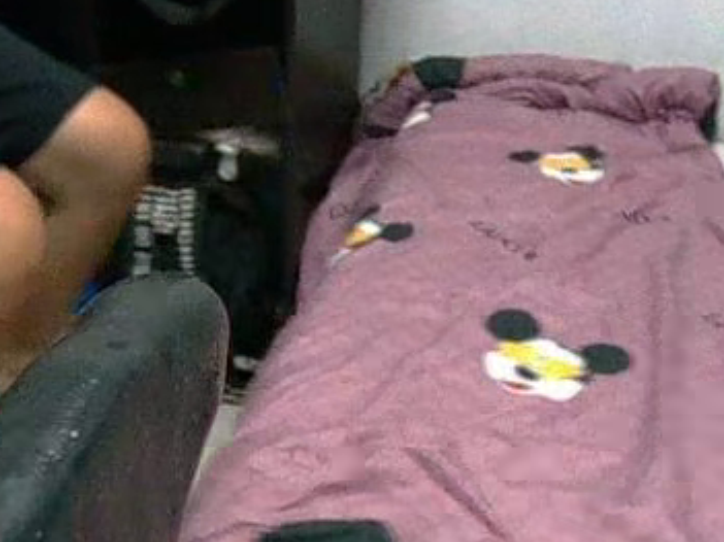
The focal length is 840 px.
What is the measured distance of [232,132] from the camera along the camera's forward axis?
47.05 inches

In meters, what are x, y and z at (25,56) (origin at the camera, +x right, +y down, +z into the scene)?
(-0.349, -0.224, 0.911)

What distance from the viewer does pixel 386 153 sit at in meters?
1.246

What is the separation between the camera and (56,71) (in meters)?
0.921

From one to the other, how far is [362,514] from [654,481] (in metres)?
0.208

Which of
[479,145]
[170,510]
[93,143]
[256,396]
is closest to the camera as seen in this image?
[170,510]

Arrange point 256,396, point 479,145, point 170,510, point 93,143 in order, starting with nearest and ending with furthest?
point 170,510, point 256,396, point 93,143, point 479,145

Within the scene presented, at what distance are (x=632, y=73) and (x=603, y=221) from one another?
0.427m

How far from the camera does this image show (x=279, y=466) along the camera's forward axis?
0.612 m

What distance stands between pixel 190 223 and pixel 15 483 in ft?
3.940

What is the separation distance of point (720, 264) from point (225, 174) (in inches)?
27.26

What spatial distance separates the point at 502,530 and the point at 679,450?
163 mm

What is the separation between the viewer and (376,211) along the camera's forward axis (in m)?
1.000

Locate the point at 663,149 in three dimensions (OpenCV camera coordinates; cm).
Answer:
(44.2, -17.9, 120.1)

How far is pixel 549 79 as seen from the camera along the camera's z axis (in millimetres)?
1317

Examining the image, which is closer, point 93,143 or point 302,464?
point 302,464

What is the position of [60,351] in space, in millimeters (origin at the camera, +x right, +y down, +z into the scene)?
(-27, 7, 78)

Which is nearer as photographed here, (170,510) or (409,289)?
(170,510)

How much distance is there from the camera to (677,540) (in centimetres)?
52.5

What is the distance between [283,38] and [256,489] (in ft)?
2.256

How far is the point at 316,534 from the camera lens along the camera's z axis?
549 millimetres

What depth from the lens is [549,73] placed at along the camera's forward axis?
1.324 metres

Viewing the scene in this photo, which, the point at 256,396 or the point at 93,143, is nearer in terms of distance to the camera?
the point at 256,396
